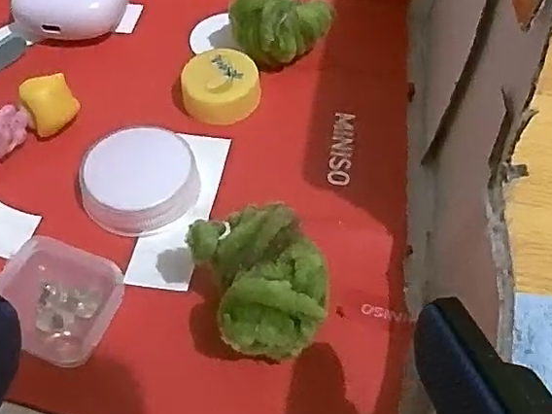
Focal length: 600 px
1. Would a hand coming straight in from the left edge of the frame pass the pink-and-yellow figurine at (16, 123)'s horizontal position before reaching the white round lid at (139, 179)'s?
yes
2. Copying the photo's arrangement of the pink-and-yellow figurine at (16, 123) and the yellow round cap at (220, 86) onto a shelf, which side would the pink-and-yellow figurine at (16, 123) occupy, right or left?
left
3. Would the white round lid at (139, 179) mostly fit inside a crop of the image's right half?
no
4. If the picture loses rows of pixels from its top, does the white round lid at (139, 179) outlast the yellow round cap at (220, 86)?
yes
